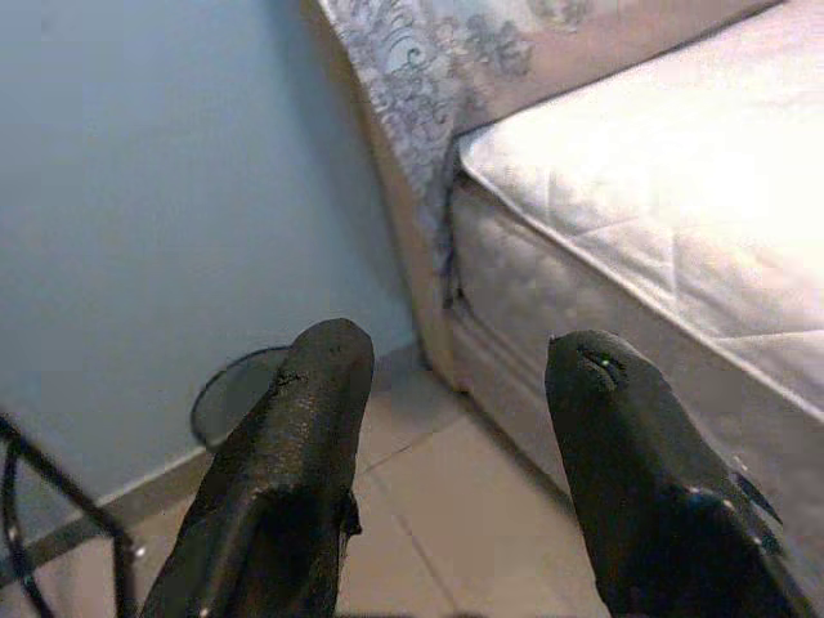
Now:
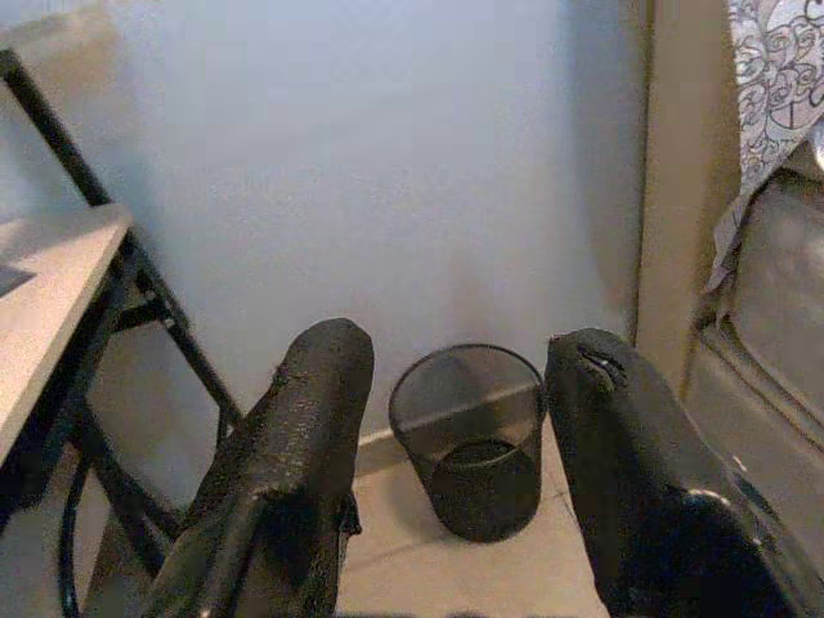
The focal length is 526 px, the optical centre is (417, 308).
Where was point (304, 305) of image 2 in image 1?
[81, 331]
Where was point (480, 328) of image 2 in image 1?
[272, 335]
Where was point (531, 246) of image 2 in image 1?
[302, 253]
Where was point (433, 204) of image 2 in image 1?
[196, 223]
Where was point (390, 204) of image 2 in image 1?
[152, 226]
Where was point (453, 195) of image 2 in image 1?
[214, 213]
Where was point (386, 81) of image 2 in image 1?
[123, 115]
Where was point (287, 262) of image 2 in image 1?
[54, 289]
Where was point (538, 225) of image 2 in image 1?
[305, 234]
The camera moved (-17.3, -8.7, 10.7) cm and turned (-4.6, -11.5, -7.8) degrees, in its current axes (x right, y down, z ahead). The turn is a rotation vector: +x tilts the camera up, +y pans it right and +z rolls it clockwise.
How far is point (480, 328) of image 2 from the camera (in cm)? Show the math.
Match in image 1: (272, 335)
Lens distortion: small
With the camera's turn undone = (272, 335) rotated by (4.6, 11.5, 7.8) degrees = (381, 280)
Shift in x = 381 - 480 = -99 px
Pixels from centre = 381 - 417 = -36 px
Depth = (focal length * move right - pixels from centre * move ahead) / shift = (526 * (-17.3) - (-36) * 10.7) / (-99) = (-9099.8 - (-385.2)) / (-99) = -8714.6 / (-99) = 88.0 cm
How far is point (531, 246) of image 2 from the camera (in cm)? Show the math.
Match in image 1: (302, 253)
Lens distortion: small
With the camera's turn undone = (302, 253) rotated by (4.6, 11.5, 7.8) degrees = (420, 204)
Shift in x = 420 - 531 = -111 px
Pixels from centre = 420 - 417 = 3 px
Depth = (focal length * move right - pixels from centre * move ahead) / shift = (526 * (-17.3) - 3 * 10.7) / (-111) = (-9099.8 - 32.1) / (-111) = -9131.9 / (-111) = 82.3 cm
